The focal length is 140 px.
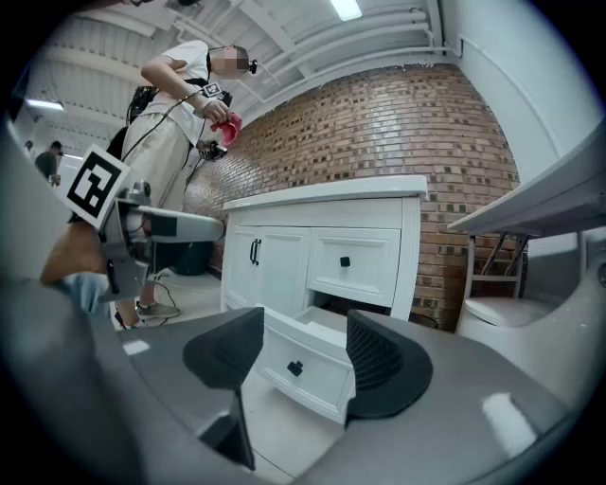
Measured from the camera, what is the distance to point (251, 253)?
25.89 inches

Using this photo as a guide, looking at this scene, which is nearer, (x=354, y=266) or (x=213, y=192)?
(x=354, y=266)

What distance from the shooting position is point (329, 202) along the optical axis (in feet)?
1.568

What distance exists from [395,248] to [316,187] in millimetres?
312

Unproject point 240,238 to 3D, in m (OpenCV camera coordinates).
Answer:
(-0.350, -0.012, 0.753)

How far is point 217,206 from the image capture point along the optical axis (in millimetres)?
2094

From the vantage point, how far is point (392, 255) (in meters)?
0.353

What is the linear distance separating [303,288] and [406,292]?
1.083 ft

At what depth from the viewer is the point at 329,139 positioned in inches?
40.38

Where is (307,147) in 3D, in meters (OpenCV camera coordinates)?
(0.027, -0.837, 1.152)

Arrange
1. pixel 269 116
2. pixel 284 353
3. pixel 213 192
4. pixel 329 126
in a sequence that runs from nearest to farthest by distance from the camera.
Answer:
1. pixel 284 353
2. pixel 329 126
3. pixel 269 116
4. pixel 213 192

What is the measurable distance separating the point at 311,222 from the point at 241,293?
539mm

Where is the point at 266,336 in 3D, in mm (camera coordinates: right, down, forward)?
(-89, 227, 294)

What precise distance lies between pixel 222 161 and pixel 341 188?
2757mm

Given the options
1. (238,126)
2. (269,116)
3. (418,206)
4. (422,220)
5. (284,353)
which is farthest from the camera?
(269,116)

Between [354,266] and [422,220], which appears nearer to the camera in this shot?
[354,266]

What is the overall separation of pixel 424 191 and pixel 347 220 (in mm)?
232

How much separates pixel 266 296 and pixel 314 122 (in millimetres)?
1492

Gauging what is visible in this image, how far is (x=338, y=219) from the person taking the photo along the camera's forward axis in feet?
1.496

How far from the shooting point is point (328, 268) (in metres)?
0.461

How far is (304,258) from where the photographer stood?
511mm

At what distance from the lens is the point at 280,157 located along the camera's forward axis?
4.375ft

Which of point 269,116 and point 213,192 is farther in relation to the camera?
point 213,192
